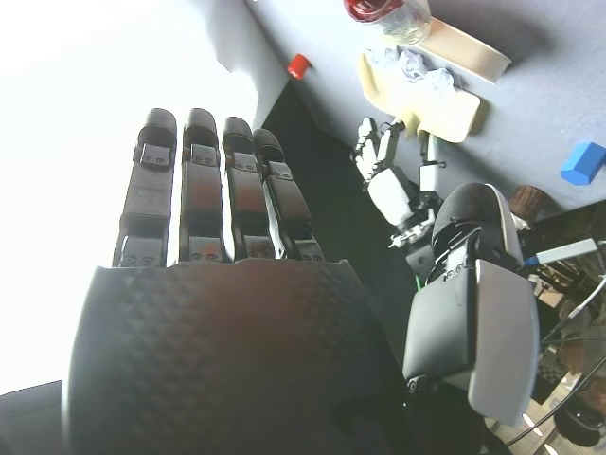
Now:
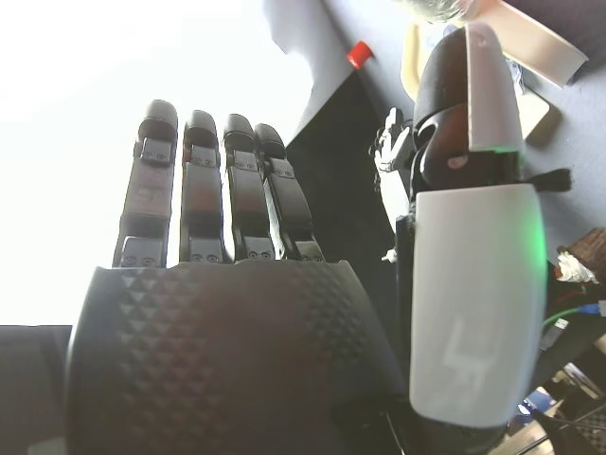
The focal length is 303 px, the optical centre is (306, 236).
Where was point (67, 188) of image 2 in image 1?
[20, 240]
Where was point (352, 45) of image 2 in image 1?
[289, 57]
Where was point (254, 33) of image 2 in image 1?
[198, 55]
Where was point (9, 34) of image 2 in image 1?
out of view
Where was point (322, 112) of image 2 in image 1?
[267, 122]
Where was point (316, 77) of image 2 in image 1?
[260, 90]
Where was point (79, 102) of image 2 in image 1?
[24, 145]
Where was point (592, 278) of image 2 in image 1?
[525, 226]
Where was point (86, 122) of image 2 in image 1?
[34, 165]
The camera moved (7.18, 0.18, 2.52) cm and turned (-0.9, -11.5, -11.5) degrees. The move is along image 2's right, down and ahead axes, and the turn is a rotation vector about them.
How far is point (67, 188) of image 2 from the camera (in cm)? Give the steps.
Same point in image 1: (20, 240)
Lens distortion: too large to triangulate
Depth by eye ~ 50.1 cm
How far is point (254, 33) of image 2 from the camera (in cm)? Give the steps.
Same point in image 1: (198, 55)
Lens distortion: small
Corrected for the turn = (198, 55) rotated by (0.9, 11.5, 11.5) degrees = (299, 44)
Parallax in x = 299 - 254 = 45 px
Pixels from centre = 299 - 306 = -7 px
Depth = (focal length * move right - pixels from centre * move ahead) / parallax = (303 * 7.18 - (-7) * 2.52) / 45 = (2175.54 - (-17.64)) / 45 = 2193.18 / 45 = 48.7 cm
